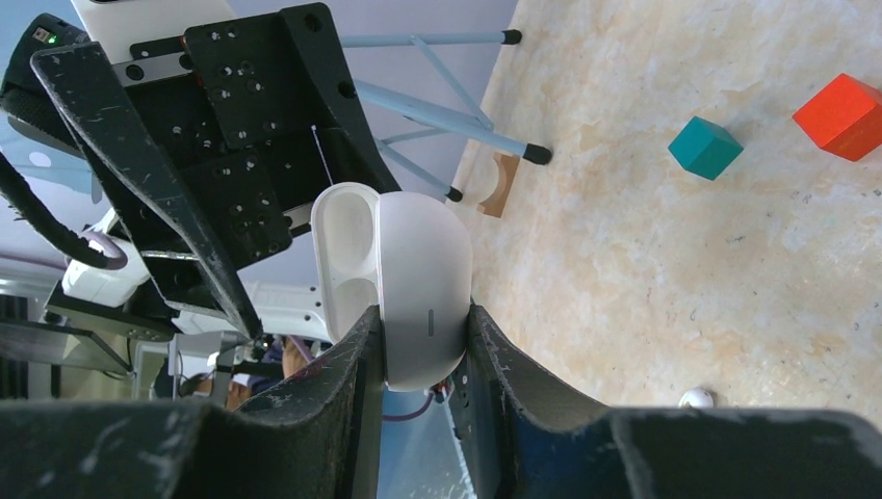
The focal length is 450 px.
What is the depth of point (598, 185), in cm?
39.0
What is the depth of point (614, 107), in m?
0.389
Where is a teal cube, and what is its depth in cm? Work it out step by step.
Position in the image: (705, 147)
Edge pixels: (683, 129), (725, 168)
Apparent size = √((725 − 683)² + (168 − 129)²) = 57 px
True size ≈ 3.4 cm
Distance from the camera = focal length × true size / apparent size = 450 × 3.4 / 57 = 26.8 cm
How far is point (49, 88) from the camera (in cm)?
14.9
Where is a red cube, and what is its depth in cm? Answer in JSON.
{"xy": [842, 115], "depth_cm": 19.5}
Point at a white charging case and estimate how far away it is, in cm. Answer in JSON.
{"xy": [424, 281], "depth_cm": 11.7}
